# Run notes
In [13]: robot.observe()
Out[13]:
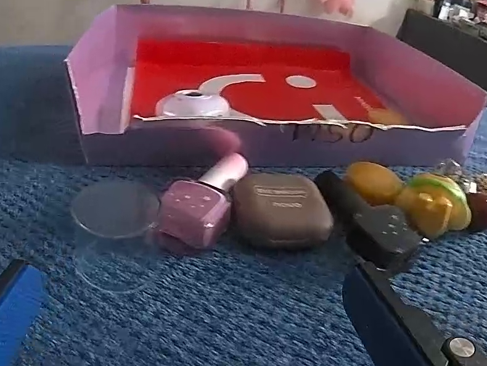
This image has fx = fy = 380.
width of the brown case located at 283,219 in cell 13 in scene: 51 mm.
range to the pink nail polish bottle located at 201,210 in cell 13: 176 mm.
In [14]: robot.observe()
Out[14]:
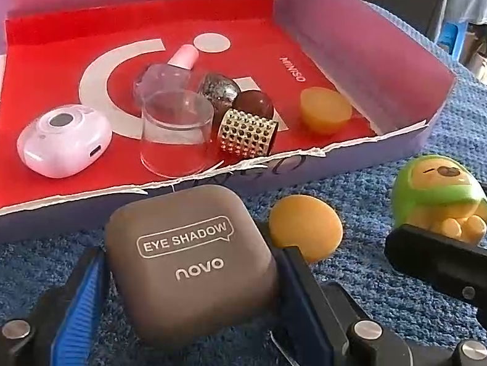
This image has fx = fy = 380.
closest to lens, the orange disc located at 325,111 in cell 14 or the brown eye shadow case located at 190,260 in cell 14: The brown eye shadow case.
